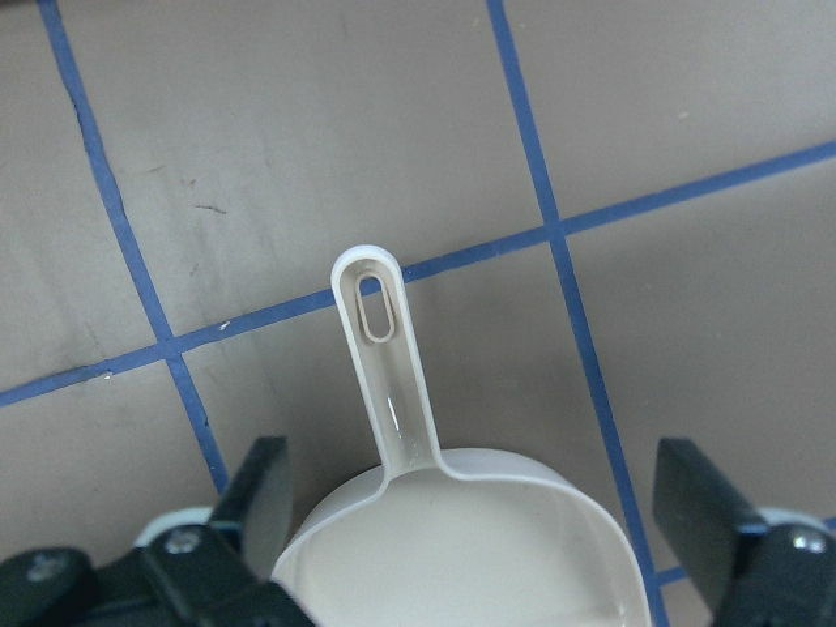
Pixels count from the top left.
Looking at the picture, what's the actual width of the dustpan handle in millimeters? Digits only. 38
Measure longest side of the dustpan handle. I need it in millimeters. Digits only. 137
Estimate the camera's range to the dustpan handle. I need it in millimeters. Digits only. 358
